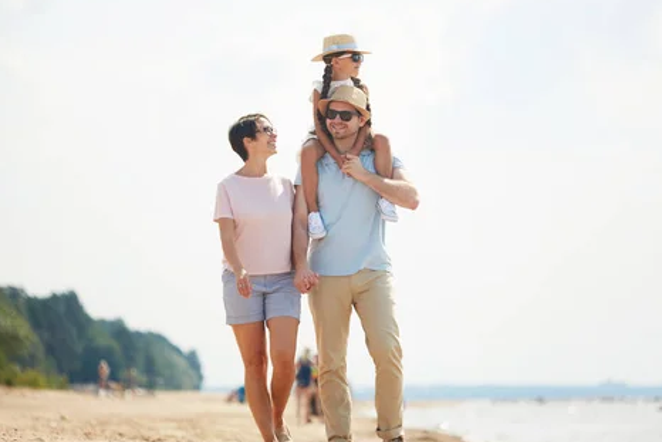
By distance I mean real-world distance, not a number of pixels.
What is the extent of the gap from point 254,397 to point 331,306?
0.93 meters

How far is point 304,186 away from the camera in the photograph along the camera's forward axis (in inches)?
262

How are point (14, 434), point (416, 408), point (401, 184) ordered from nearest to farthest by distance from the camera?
point (401, 184)
point (14, 434)
point (416, 408)

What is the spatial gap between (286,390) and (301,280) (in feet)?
2.85

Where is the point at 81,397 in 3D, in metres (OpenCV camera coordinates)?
(-7.55, 5.34, 31.70)

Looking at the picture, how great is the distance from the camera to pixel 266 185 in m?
6.88

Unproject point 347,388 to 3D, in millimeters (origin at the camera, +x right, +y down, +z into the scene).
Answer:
(103, 1060, 6561)

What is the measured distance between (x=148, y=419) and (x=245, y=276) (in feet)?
37.8

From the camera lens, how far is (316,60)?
683 cm

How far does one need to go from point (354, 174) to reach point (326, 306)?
0.84 metres

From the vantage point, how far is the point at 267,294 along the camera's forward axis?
6771 mm

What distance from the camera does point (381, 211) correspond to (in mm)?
6532

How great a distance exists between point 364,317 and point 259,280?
781 mm

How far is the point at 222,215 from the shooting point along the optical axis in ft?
22.3

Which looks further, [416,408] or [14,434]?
[416,408]

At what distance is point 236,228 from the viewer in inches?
270

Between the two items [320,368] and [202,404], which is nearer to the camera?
[320,368]

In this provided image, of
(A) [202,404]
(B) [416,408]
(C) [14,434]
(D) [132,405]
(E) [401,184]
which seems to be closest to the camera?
(E) [401,184]

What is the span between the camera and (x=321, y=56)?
22.3 feet

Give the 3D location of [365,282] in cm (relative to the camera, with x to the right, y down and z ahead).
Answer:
(21, 38, 639)

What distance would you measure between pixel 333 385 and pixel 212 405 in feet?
95.8

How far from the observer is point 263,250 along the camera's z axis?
674 cm

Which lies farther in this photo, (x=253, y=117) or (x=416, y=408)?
(x=416, y=408)
